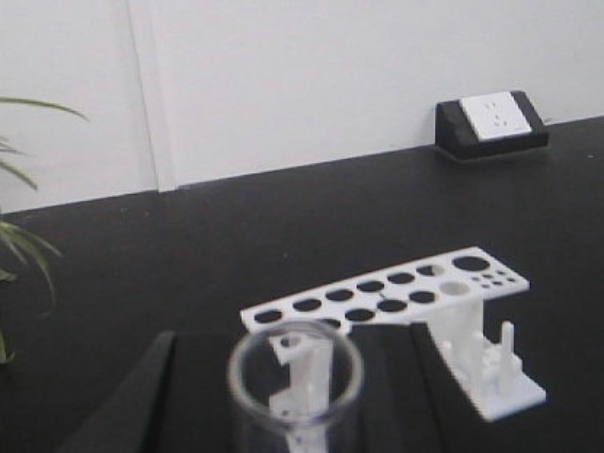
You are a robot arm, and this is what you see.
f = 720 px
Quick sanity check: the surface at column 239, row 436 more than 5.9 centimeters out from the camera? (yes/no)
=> Yes.
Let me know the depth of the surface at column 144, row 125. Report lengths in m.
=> 1.014 meters.
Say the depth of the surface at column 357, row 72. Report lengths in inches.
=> 42.3 inches.
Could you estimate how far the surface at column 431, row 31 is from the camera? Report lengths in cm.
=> 108.2 centimeters.
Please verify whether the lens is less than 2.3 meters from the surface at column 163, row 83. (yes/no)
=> Yes.
